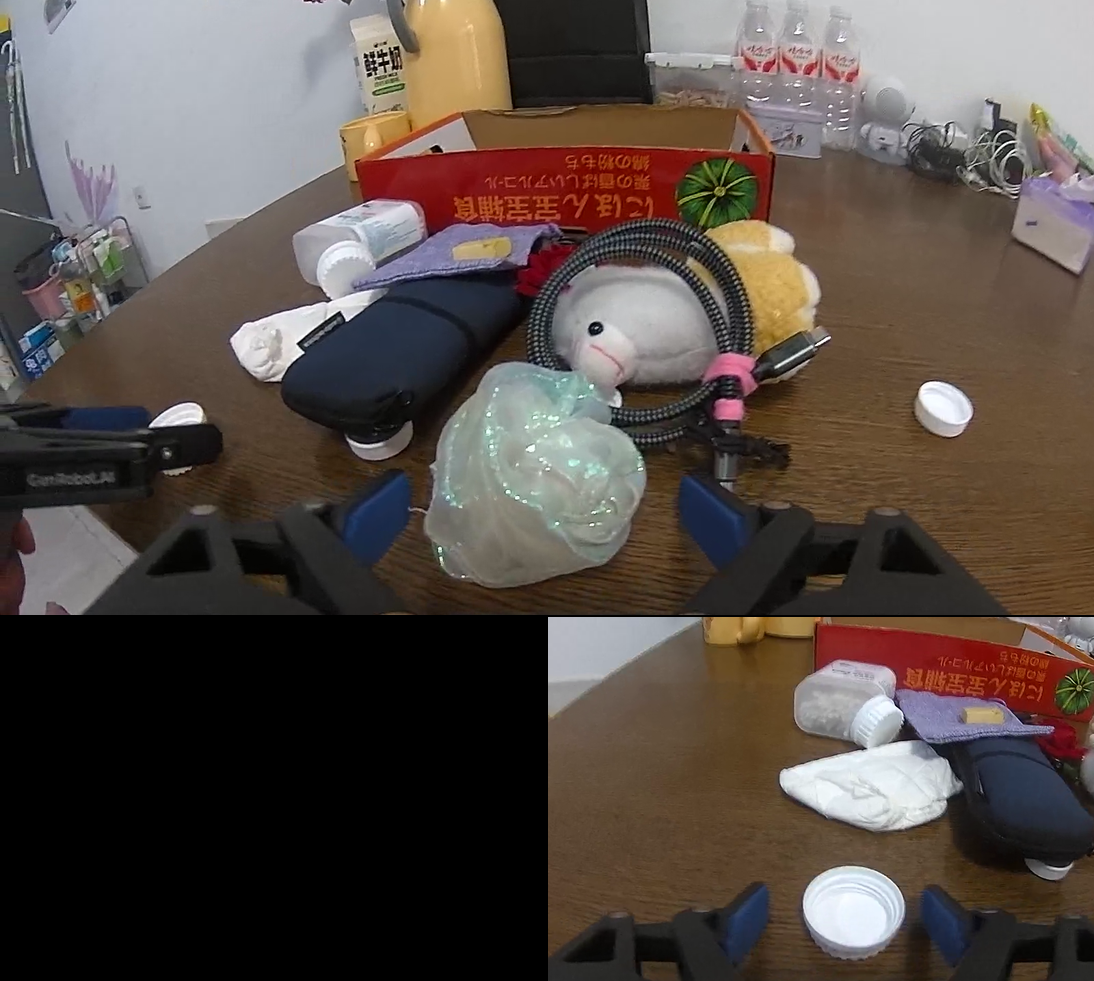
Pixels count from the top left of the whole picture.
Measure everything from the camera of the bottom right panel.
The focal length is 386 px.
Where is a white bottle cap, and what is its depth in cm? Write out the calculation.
Location: (853, 918)
Endpoints: (802, 913), (905, 913)
Size in the image = 905 - 802 = 103 px
Real size: about 4.2 cm
Distance = focal length * real size / size in the image = 386 * 4.2 / 103 = 15.7 cm
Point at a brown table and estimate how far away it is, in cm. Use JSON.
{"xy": [644, 773], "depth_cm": 24.3}
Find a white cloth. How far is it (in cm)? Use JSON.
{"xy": [875, 789], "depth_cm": 22.1}
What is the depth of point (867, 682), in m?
0.28
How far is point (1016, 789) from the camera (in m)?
0.20
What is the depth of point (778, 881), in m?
0.18
